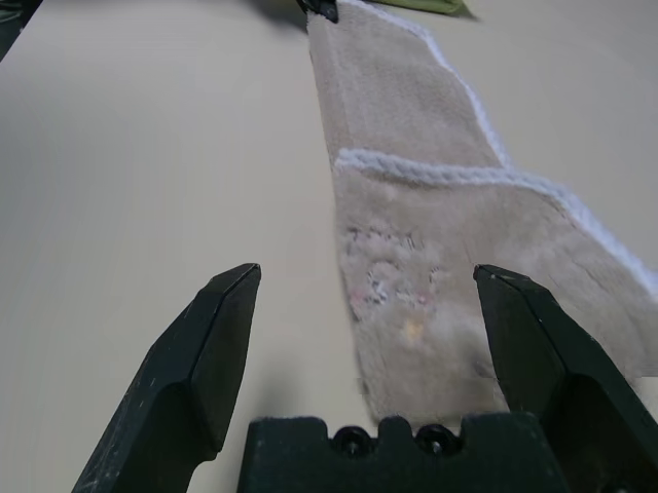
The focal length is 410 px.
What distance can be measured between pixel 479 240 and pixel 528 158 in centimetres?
13.7

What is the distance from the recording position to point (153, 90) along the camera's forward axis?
0.254 metres

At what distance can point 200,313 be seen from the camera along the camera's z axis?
93mm

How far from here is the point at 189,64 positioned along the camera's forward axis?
0.930ft

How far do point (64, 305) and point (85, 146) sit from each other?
0.097 meters

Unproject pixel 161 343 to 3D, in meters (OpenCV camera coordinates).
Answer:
(-0.034, 0.020, 0.084)

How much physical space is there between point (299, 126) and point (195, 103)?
0.221 feet

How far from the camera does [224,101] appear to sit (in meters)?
0.263

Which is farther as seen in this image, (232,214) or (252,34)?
(252,34)

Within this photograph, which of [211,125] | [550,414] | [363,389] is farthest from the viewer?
[211,125]

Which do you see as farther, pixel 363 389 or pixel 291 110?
pixel 291 110

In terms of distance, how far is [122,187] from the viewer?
19.8 centimetres

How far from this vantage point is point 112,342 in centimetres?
15.0

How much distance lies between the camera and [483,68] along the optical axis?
1.295 feet

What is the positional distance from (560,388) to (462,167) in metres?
0.182

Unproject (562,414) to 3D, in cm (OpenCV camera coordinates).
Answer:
(4.8, 3.4, 8.2)

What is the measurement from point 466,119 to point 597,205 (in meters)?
0.111

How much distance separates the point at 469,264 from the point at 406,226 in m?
0.036

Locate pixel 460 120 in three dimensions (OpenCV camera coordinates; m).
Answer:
(0.097, -0.092, 0.289)

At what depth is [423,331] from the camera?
0.577ft

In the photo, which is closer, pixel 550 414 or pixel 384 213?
pixel 550 414

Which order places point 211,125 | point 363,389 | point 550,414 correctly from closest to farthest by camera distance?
point 550,414 < point 363,389 < point 211,125

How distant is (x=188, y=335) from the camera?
0.086 metres
